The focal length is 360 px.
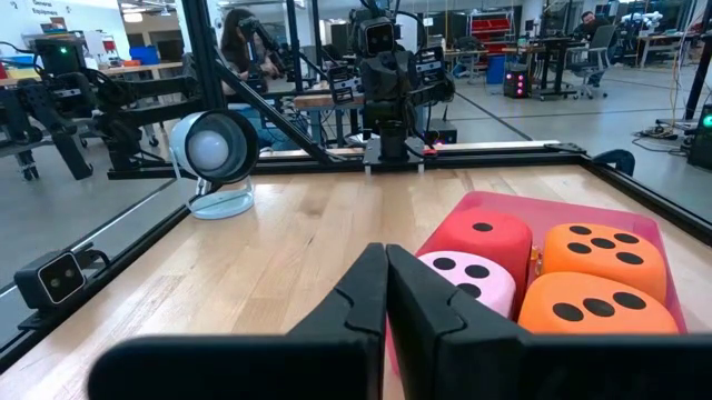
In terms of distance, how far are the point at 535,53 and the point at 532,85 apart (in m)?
0.40

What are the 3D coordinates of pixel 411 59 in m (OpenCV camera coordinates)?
(0.090, -0.227, 0.578)

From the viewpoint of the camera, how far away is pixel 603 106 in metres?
4.42

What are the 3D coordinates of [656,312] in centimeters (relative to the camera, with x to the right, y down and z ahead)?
(18.3, 6.8, 21.6)

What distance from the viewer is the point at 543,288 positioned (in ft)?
0.81

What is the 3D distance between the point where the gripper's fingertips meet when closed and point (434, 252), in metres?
0.20

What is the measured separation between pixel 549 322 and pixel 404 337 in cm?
17.7

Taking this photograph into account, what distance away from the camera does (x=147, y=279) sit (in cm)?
43.8

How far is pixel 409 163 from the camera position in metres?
0.73

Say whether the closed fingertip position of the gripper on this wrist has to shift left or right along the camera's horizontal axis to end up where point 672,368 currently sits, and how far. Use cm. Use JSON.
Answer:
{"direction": "right", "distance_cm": 2.0}

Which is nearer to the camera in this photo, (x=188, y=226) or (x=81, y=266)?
(x=81, y=266)

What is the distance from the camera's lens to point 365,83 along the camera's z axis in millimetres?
579

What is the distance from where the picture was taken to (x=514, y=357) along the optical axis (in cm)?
3.8

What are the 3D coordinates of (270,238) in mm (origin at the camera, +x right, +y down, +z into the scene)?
(-119, 54, 515)

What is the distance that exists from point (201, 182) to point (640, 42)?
20.163 ft

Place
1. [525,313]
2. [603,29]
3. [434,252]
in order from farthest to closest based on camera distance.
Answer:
[603,29], [434,252], [525,313]

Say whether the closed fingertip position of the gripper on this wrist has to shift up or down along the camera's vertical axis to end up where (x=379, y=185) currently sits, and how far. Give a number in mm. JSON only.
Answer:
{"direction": "up", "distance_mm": 48}

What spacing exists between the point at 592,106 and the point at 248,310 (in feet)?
17.30

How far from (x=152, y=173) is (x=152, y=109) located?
14.3 centimetres

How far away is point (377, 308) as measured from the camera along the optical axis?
0.223 feet

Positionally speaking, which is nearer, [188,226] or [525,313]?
[525,313]

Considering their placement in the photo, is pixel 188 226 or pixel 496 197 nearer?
pixel 496 197

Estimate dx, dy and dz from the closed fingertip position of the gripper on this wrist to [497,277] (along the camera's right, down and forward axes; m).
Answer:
(0.095, 0.038, 0.156)

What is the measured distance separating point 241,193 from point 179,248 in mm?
158

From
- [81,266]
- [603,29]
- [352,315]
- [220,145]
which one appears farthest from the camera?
[603,29]

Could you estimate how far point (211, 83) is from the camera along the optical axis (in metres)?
0.71

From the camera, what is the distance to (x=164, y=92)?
808 millimetres
